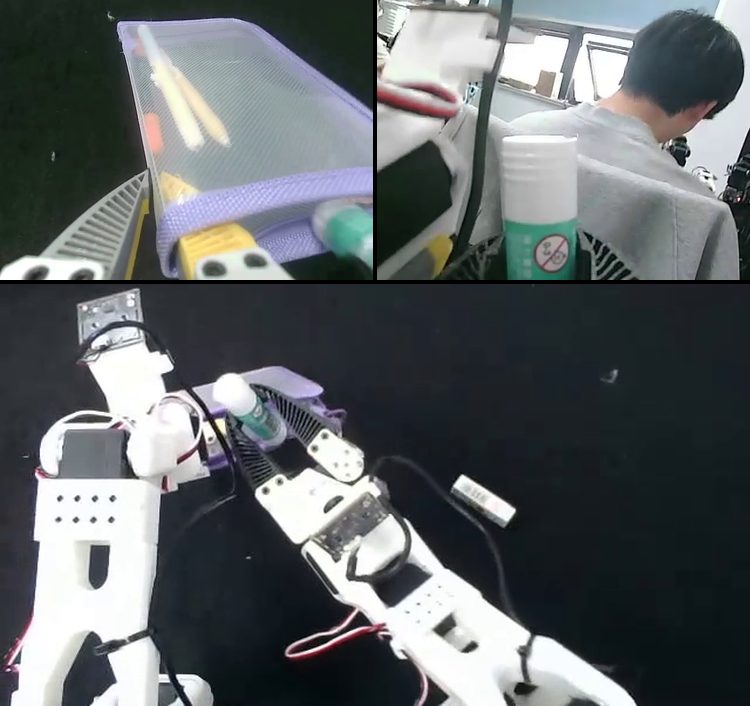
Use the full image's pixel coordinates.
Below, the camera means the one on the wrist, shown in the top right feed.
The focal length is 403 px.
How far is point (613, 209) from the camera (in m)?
0.472
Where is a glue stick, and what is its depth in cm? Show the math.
Position in the image: (540, 228)
Edge pixels: (506, 262), (574, 262)
Span in the image = 574 - 506 = 68 px
Actual span ~ 2.1 cm
Depth = focal length * actual span / span in the image = 403 * 2.1 / 68 = 12.4 cm
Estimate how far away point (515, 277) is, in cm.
12.1
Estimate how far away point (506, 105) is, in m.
2.124
